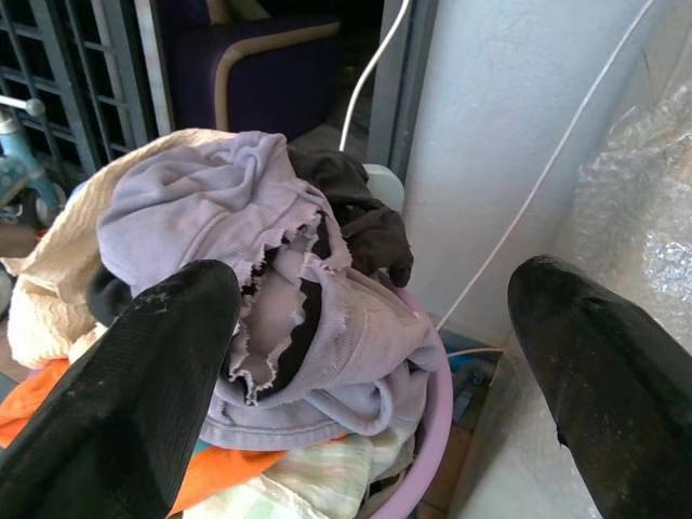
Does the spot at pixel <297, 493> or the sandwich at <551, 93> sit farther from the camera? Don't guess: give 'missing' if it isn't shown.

missing

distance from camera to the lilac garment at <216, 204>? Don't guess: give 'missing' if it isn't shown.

0.295 meters

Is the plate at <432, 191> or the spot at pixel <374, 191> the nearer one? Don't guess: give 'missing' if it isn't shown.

missing

